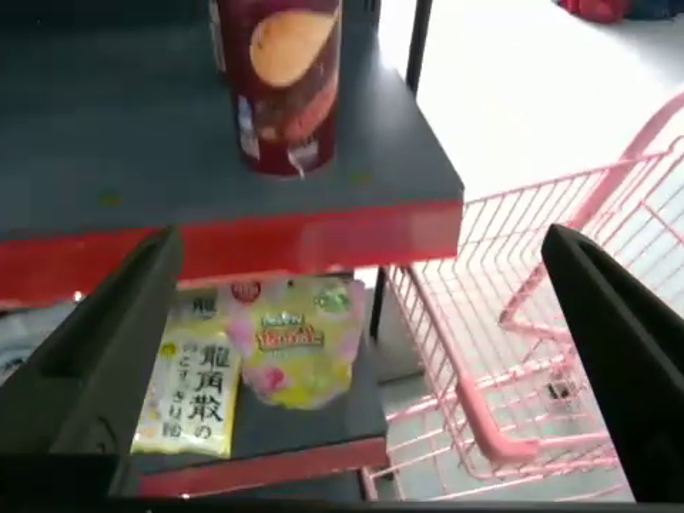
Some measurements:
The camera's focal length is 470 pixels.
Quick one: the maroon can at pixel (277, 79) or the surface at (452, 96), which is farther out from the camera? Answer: Given the surface at (452, 96) and the maroon can at pixel (277, 79), the farther one from the lens is the surface at (452, 96).
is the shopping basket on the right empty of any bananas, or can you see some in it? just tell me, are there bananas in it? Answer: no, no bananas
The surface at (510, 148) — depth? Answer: In camera coordinates, the surface at (510, 148) has a depth of 1889 mm.
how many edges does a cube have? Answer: twelve edges
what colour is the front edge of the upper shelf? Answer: the front edge of the upper shelf is red.
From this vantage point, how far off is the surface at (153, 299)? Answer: Seen from the camera, the surface at (153, 299) lies at a depth of 100 mm.
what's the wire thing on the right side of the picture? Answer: a shopping basket or cart
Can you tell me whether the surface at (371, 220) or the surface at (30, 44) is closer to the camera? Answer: Of the surface at (371, 220) and the surface at (30, 44), the lower depth value goes to the surface at (371, 220).
